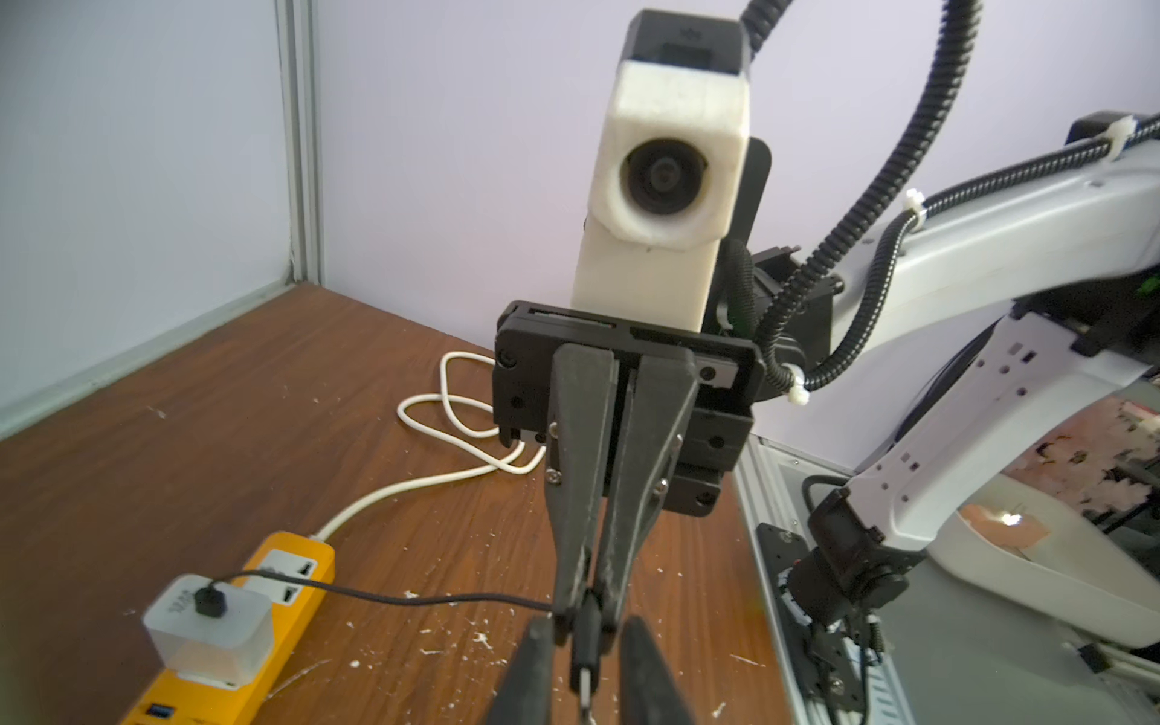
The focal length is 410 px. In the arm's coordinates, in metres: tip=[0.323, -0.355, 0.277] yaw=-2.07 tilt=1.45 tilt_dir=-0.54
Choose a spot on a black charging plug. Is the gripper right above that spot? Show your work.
Black charging plug: at (586, 640)
Where the gripper would land: (581, 624)
Offset right in the picture ≈ 0.002 m
Offset up in the picture ≈ -0.002 m
Picture right, in the arm's axes = (cos(yaw), sin(yaw)) = (cos(-2.07), sin(-2.07)) = (-0.479, -0.878)
Picture up, in the arm's axes = (-sin(yaw), cos(yaw)) = (0.878, -0.479)
Move = offset right × picture right + offset up × picture up = 0.002 × (-0.479, -0.878) + (-0.002) × (0.878, -0.479) = (-0.003, -0.001) m
Target = tip + move = (0.323, -0.355) + (-0.003, -0.001) = (0.320, -0.356) m
Distance to move = √((-0.003)² + (-0.001)²) = 0.003 m
Lined up (within 0.02 m)? 0.003 < 0.02, so yes
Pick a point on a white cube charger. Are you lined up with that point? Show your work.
White cube charger: at (206, 621)
Where the gripper would land: (581, 624)
Offset right in the picture ≈ -0.156 m
Offset up in the picture ≈ 0.065 m
Picture right, in the arm's axes = (cos(yaw), sin(yaw)) = (cos(-2.07), sin(-2.07)) = (-0.479, -0.878)
Picture up, in the arm's axes = (-sin(yaw), cos(yaw)) = (0.878, -0.479)
Move = offset right × picture right + offset up × picture up = -0.156 × (-0.479, -0.878) + 0.065 × (0.878, -0.479) = (0.132, 0.106) m
Target = tip + move = (0.323, -0.355) + (0.132, 0.106) = (0.455, -0.249) m
Distance to move = √(0.132² + 0.106²) = 0.169 m
Lined up (within 0.02 m)? 0.169 ≥ 0.02, so no
